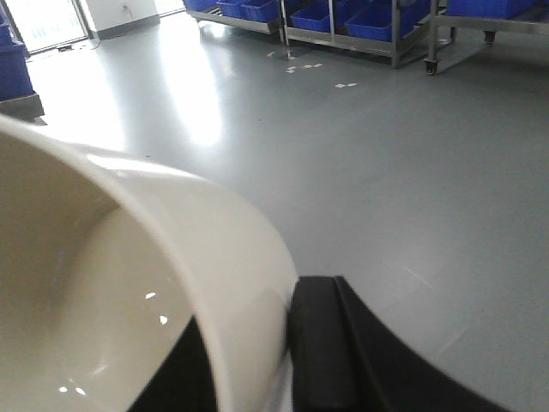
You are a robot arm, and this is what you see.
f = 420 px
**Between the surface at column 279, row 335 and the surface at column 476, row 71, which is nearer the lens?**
surface at column 279, row 335

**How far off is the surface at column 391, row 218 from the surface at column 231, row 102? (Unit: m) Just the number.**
1.66

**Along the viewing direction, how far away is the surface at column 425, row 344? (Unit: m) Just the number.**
1.19

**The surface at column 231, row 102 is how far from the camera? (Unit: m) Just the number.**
2.94

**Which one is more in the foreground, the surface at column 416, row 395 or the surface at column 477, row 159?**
surface at column 416, row 395

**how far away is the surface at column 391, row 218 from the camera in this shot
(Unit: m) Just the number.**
1.66

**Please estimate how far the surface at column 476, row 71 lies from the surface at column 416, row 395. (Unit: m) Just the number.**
2.96

